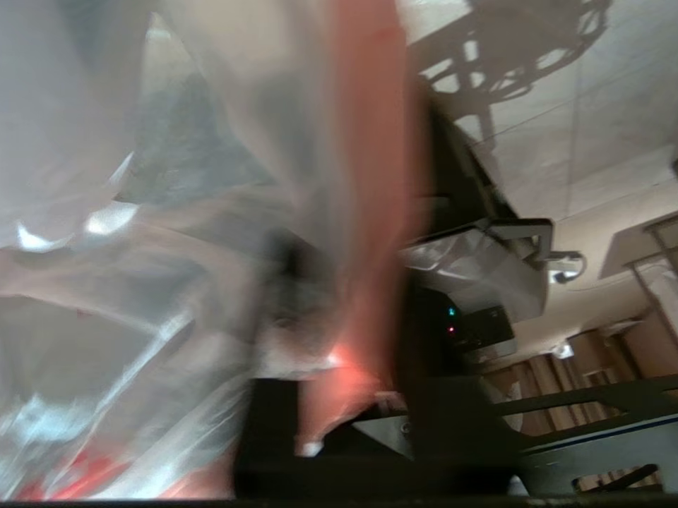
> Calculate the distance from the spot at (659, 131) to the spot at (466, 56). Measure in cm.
54.9
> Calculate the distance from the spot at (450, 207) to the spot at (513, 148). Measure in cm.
43.6
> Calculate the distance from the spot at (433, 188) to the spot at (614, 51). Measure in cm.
39.2
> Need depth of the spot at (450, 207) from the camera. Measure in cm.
44.7
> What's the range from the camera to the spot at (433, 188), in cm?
45.6
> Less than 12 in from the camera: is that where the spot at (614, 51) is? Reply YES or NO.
NO
